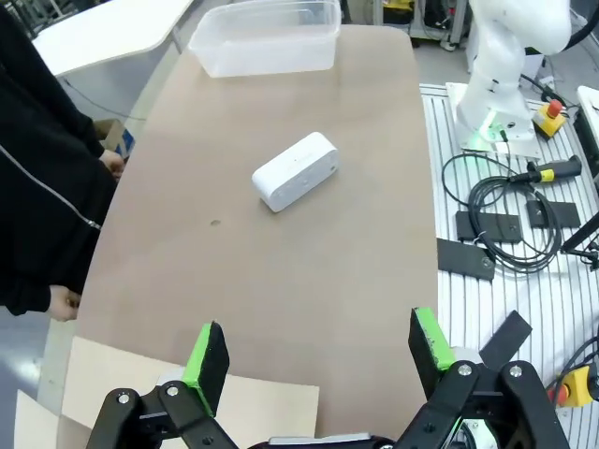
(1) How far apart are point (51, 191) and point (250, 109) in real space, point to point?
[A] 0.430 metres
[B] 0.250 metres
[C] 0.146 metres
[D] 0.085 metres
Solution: A
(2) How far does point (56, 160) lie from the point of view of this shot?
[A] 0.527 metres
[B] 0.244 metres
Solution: A
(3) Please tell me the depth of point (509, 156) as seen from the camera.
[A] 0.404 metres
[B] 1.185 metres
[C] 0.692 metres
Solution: C
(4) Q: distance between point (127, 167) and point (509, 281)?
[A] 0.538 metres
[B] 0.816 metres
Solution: B
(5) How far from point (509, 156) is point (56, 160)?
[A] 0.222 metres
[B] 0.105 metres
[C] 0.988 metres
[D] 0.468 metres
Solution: C
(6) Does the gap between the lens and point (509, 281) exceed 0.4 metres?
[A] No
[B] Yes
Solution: B
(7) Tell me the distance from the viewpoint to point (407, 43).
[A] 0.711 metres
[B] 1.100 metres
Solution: A
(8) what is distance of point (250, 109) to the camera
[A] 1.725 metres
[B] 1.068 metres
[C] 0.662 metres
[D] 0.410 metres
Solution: C
